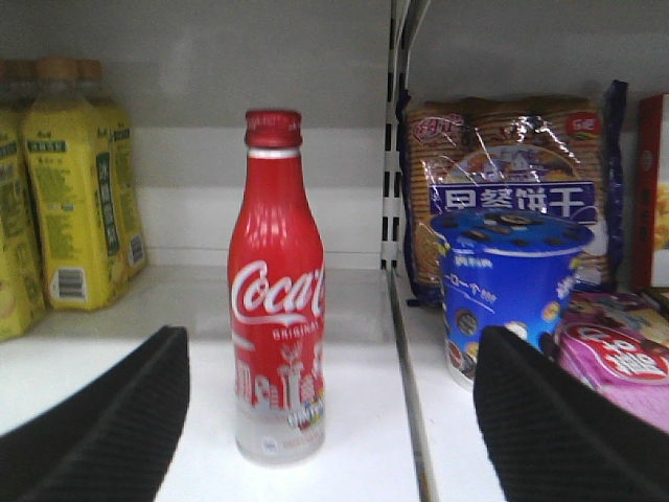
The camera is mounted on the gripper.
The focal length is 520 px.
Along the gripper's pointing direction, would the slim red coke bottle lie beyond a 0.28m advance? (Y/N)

N

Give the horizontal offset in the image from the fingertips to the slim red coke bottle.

0.027m left

